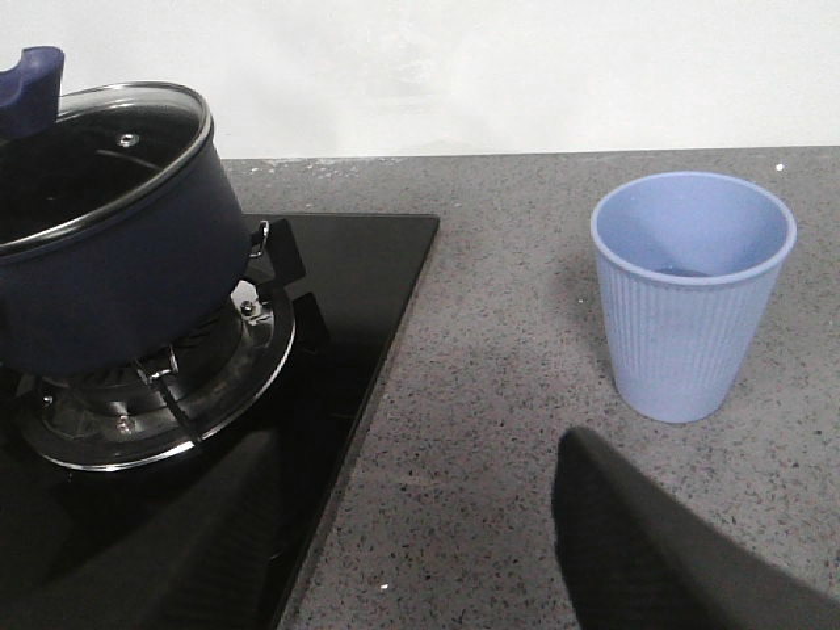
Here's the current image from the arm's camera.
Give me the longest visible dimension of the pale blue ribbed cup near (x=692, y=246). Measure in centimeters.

Around 11.9 centimeters long.

